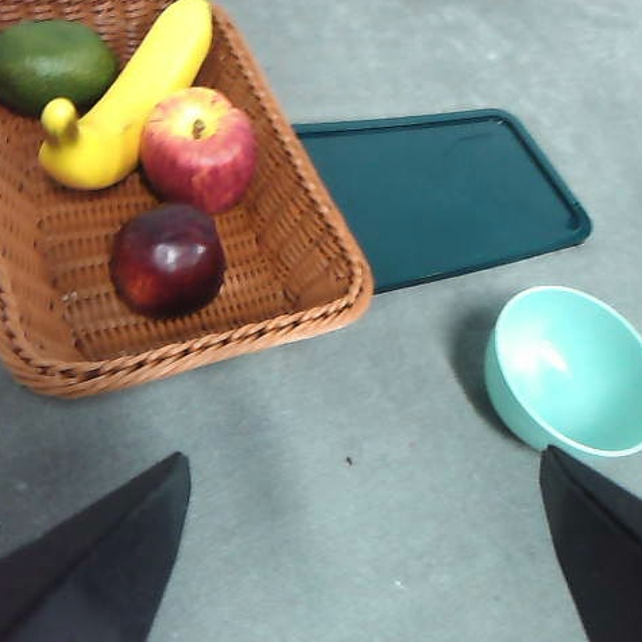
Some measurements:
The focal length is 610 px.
The lateral offset of the brown woven basket at pixel (318, 283) from the gripper fingertips is 0.03 metres to the left.
Distance from the claw tips to the green round fruit at pixel (45, 64) is estimated at 0.38 metres.
The TCP reaches the red apple at pixel (198, 146) after a tool-frame translation of 0.10 metres to the left, 0.04 metres up and 0.27 metres forward.
Reaching the yellow banana at pixel (130, 96) means the fingers travel 0.15 metres to the left, 0.07 metres up and 0.30 metres forward.
Along where the gripper points, the separation between its tips and the brown woven basket at pixel (318, 283) is 0.26 metres.
